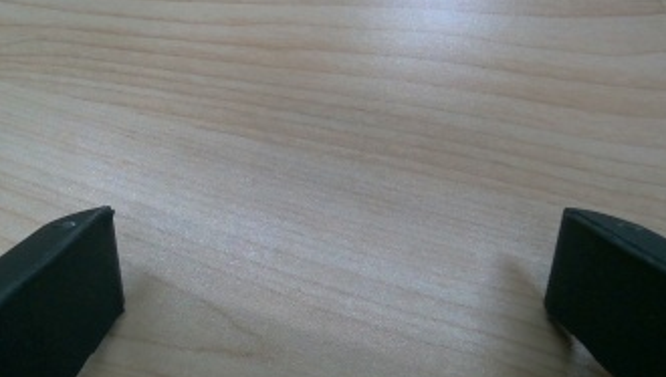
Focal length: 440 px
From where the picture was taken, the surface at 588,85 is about 0.132 metres away.
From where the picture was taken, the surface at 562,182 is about 0.115 metres away.
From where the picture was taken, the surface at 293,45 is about 0.131 metres away.
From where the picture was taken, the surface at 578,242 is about 0.079 metres away.
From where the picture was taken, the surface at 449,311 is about 0.097 metres away.
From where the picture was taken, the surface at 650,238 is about 0.073 metres away.
